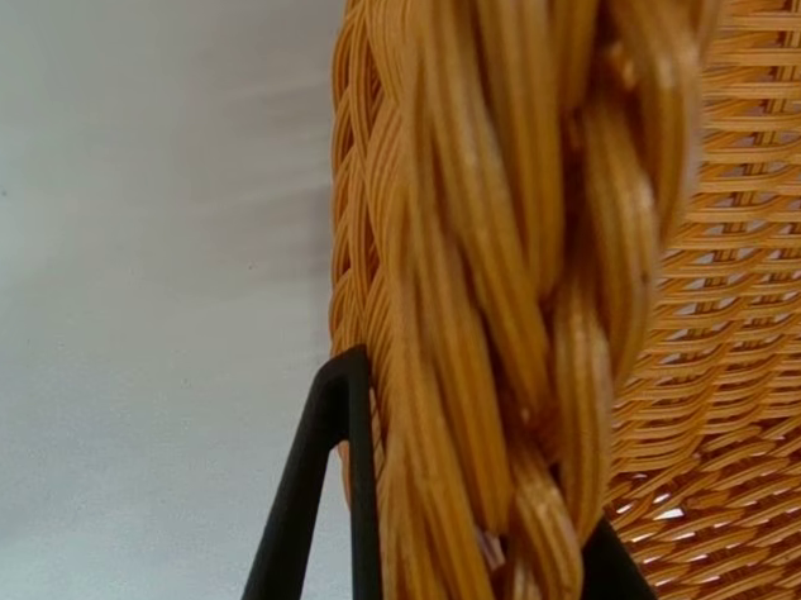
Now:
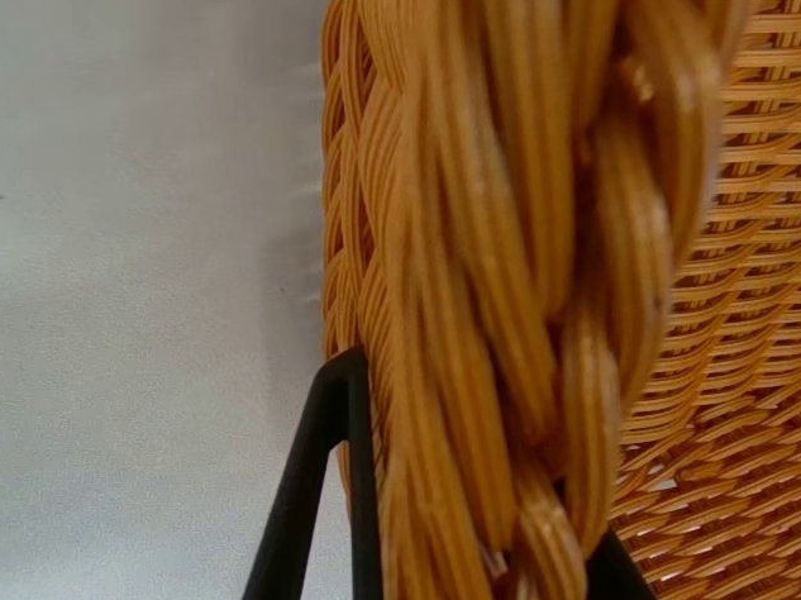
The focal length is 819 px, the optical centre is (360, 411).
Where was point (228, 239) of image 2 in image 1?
[207, 227]
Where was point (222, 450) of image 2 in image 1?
[211, 426]
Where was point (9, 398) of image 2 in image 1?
[10, 378]
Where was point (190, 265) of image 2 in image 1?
[172, 251]
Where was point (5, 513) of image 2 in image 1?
[11, 487]
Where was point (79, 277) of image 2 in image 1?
[70, 265]
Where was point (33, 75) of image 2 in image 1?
[21, 80]
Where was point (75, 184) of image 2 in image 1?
[63, 179]
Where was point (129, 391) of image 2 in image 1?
[121, 371]
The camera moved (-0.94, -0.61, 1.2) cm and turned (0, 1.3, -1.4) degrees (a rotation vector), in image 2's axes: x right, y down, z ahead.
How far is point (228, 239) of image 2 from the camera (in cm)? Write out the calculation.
Match in image 1: (207, 227)
Lens distortion: small
With the camera's turn undone = (207, 227) rotated by (0, -1.3, 1.4) degrees = (192, 222)
Parallax in x = 192 - 228 = -36 px
Pixels from centre = 192 - 360 = -168 px
Depth = (focal length * move right - pixels from centre * move ahead) / parallax = (819 * (-0.94) - (-168) * 1.2) / (-36) = (-769.86 - (-201.6)) / (-36) = -568.26 / (-36) = 15.8 cm
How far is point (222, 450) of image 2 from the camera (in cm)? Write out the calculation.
Match in image 1: (211, 426)
Lens distortion: small
With the camera's turn undone = (211, 426) rotated by (0, -1.3, 1.4) degrees = (191, 422)
Parallax in x = 191 - 222 = -31 px
Pixels from centre = 191 - 360 = -169 px
Depth = (focal length * move right - pixels from centre * move ahead) / parallax = (819 * (-0.94) - (-169) * 1.2) / (-31) = (-769.86 - (-202.8)) / (-31) = -567.06 / (-31) = 18.3 cm
